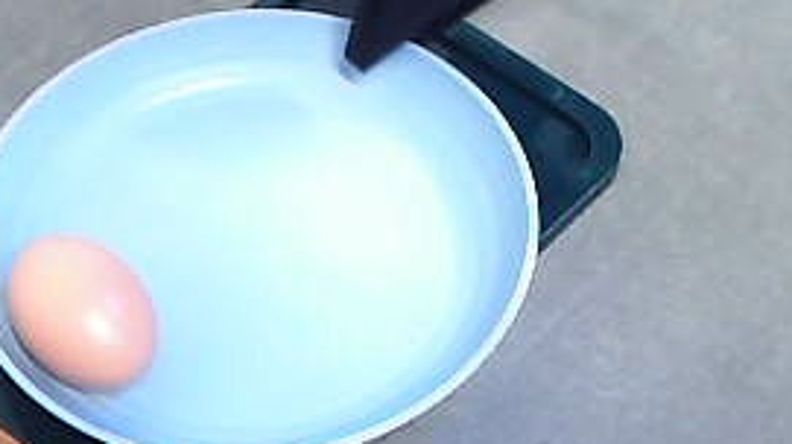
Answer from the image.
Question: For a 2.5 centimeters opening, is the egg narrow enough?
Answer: no

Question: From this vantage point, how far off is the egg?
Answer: 42.4 centimeters

